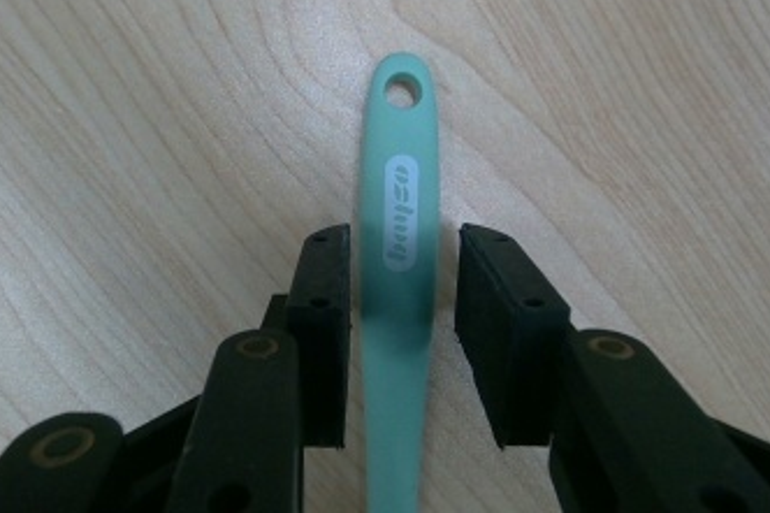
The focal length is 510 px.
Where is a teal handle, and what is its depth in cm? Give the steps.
Position in the image: (400, 163)
Edge pixels: (362, 283), (434, 283)
Size in pixels = 434 - 362 = 72 px
Actual size ~ 1.3 cm
Depth = focal length * actual size / size in pixels = 510 * 1.3 / 72 = 9.2 cm
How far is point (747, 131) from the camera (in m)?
0.118
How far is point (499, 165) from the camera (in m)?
0.116
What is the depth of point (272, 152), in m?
0.113
